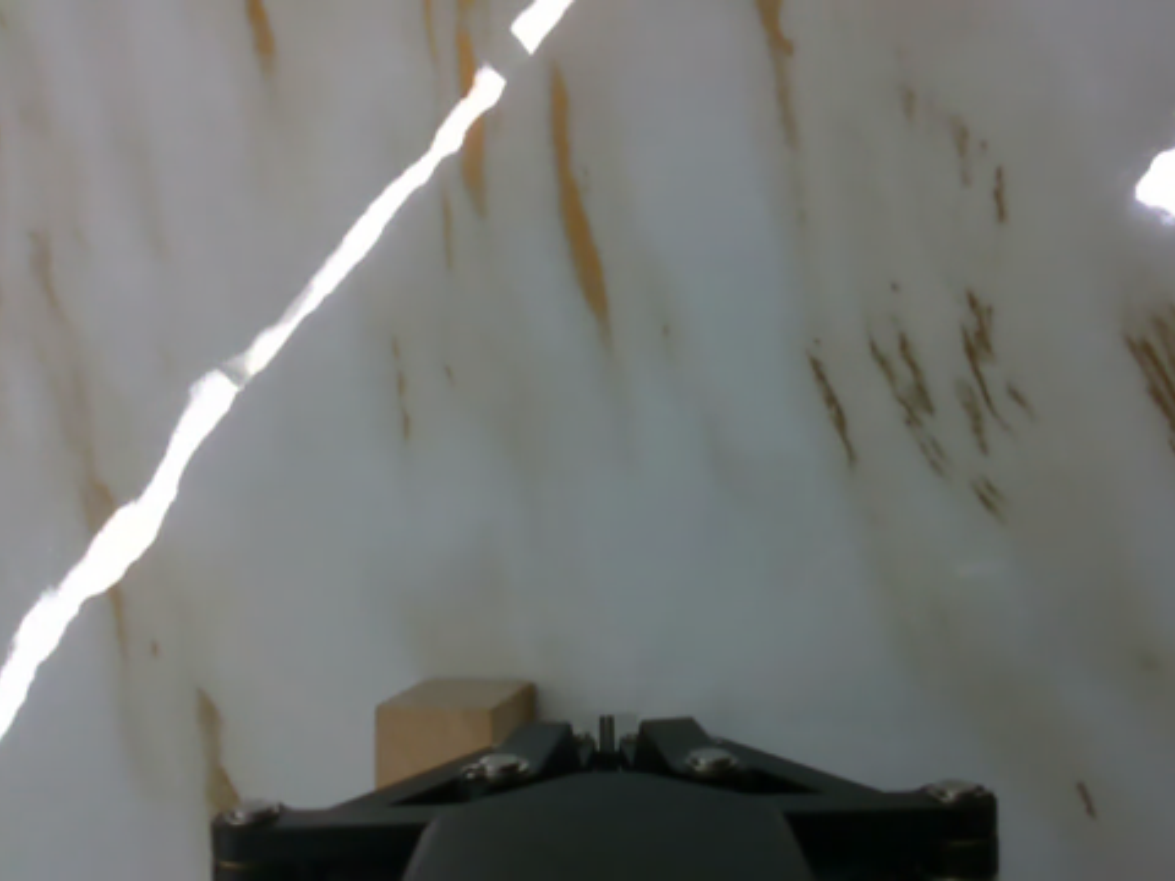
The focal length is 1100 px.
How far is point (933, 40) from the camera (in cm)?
27.1
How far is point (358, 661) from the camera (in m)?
0.298
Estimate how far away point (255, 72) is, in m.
0.316
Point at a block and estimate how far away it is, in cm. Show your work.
Pixel: (451, 718)
Endpoints: (375, 745), (531, 686)
Size in the image = sqrt((531 - 375)**2 + (745 - 686)**2) = 167 px
Physical size ~ 4.1 cm
Distance from the camera = focal length * physical size / size in the image = 1100 * 4.1 / 167 = 27.0 cm
